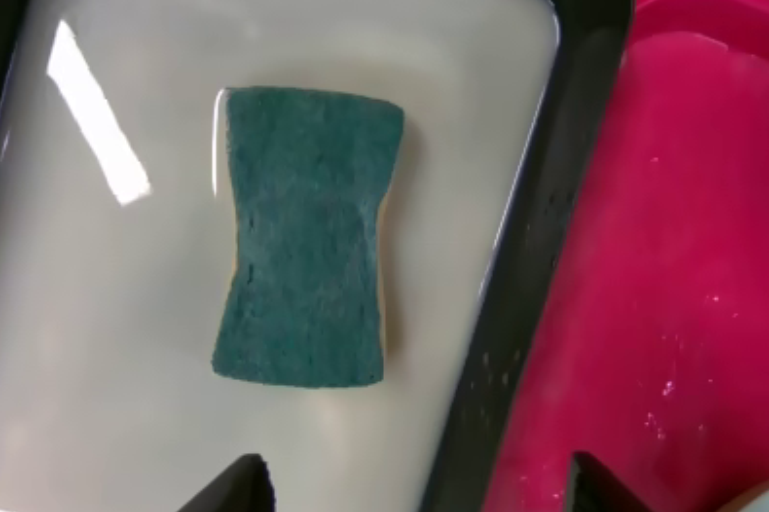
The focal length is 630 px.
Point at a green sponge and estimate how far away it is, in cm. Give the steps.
Location: (312, 139)
Endpoints: (300, 386), (314, 93)
Size in pixels = sqrt((314 - 300)**2 + (386 - 93)**2) = 293 px
Physical size ~ 8.8 cm
Distance = focal length * physical size / size in pixels = 630 * 8.8 / 293 = 18.9 cm
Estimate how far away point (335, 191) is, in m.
0.19
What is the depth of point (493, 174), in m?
0.22
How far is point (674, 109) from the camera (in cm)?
23.1
